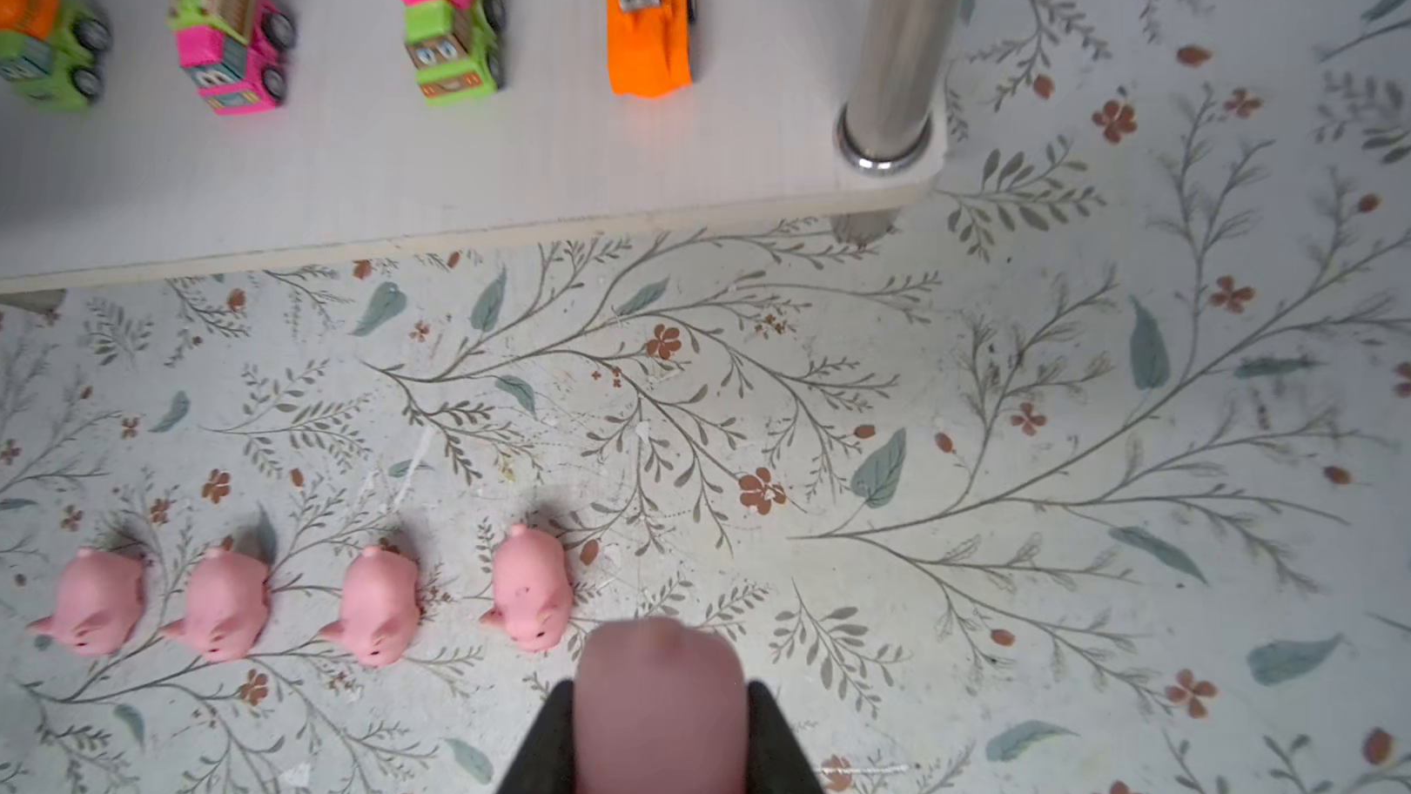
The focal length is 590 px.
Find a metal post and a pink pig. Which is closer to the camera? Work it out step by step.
Metal post: at (887, 74), depth ≈ 15.7 cm
Pink pig: at (97, 589), depth ≈ 28.2 cm
Comparison: 15.7 < 28.2
Closer: metal post
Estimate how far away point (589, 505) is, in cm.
26.4
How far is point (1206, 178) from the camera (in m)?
0.234
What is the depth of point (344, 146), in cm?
24.0
